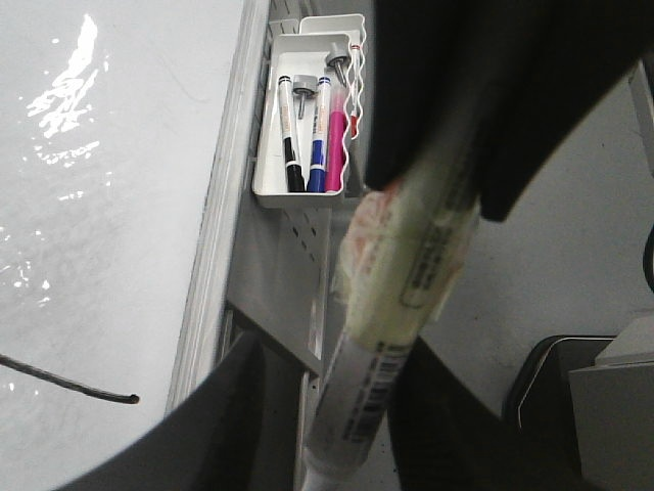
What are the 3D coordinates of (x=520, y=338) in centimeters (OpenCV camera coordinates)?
(38.7, 22.7, 101.9)

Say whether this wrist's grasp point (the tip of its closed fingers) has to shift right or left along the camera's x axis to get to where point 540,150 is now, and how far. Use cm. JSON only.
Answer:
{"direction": "right", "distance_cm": 3.3}

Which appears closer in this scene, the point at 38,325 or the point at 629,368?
the point at 38,325

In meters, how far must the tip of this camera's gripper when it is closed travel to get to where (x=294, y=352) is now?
0.442

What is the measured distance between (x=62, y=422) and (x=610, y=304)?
1053 millimetres

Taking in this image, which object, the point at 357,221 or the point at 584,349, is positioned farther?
the point at 584,349

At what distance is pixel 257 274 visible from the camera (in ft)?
1.478

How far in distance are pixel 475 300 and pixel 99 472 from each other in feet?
3.523

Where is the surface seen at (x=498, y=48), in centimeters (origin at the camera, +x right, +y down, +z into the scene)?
(2.4, -2.5, 7.1)

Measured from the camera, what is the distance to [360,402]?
104mm

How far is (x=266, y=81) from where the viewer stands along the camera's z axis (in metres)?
0.506

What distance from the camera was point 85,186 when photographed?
0.244m

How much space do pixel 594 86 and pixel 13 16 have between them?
0.882 feet

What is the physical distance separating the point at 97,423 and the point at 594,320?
1.013 meters

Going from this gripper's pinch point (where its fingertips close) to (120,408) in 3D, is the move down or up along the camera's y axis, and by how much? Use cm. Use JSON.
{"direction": "down", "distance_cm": 4.8}

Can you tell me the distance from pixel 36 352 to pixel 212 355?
0.077 m

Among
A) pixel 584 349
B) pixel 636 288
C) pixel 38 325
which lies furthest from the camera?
pixel 636 288

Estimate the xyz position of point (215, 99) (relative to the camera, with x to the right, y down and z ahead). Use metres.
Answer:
(-0.069, -0.077, 0.311)

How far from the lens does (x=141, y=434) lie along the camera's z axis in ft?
0.748

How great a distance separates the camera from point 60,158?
241 millimetres

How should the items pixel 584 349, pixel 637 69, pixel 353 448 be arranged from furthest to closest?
pixel 584 349
pixel 637 69
pixel 353 448

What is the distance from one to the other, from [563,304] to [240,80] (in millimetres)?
924

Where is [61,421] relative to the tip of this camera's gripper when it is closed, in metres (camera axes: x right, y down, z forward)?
(-0.109, 0.048, 0.093)

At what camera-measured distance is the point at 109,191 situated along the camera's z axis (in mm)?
251

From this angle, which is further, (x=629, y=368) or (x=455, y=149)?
(x=629, y=368)

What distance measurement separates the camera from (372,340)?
0.099 m

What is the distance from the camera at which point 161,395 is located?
238 mm
